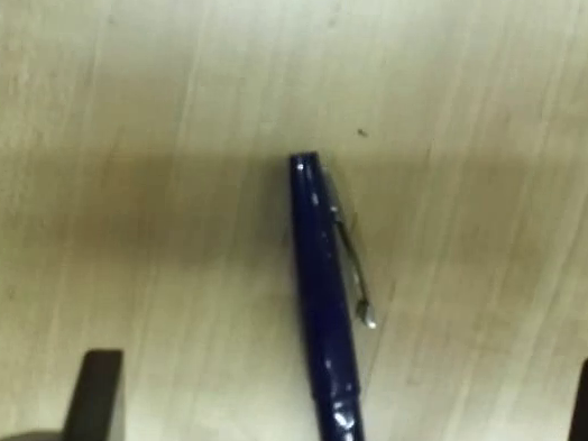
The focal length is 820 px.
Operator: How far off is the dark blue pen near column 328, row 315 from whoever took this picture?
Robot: 19.3 cm
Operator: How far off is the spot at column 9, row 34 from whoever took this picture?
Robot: 19.2 cm
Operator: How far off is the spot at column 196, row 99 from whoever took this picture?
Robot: 19.6 cm
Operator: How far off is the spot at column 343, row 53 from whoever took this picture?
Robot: 19.6 cm
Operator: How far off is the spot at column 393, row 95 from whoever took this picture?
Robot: 19.8 cm
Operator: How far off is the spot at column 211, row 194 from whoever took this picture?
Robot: 19.8 cm
